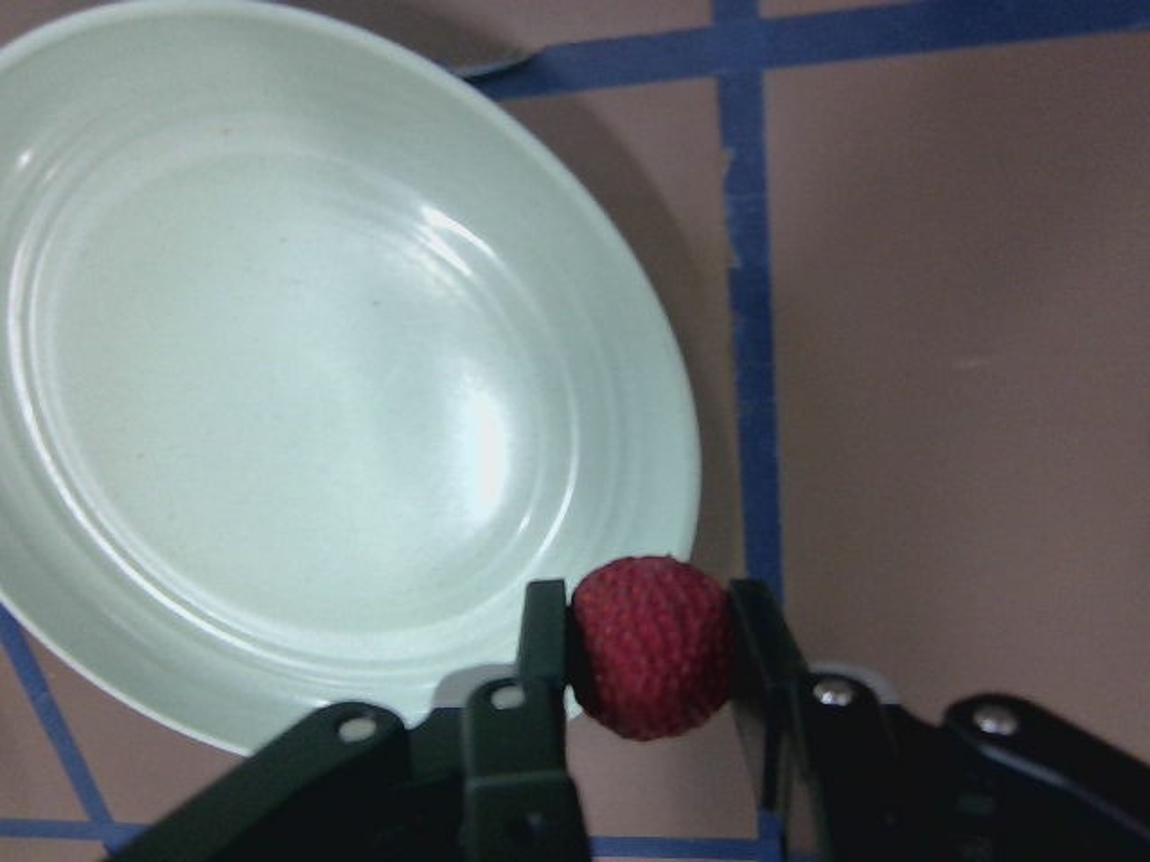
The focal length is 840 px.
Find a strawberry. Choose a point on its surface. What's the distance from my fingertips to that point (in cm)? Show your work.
Where the fingertips would meet: pixel (649, 632), depth: about 15.9 cm
Strawberry: pixel (653, 618), depth: about 14.3 cm
Forward = object depth - fingertip depth = 14.3 - 15.9 = -1.6 cm
Right of the fingertips: about -0.1 cm
Down from the fingertips: about -0.6 cm
Distance = sqrt(forward^2 + right^2 + down^2) = sqrt((-1.6)^2 + (-0.1)^2 + (-0.6)^2) = 1.7 cm
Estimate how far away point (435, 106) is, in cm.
17.0
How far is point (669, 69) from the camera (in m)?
0.179
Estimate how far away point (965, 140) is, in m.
0.179
